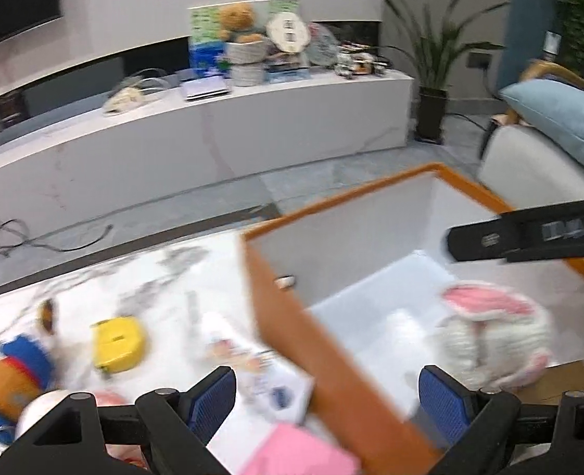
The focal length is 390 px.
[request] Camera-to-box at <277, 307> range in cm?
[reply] I'd say 24.2 centimetres.
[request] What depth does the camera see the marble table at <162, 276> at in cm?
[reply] 41.5 centimetres or so.
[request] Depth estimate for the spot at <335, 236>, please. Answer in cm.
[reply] Estimated at 33.5 centimetres.
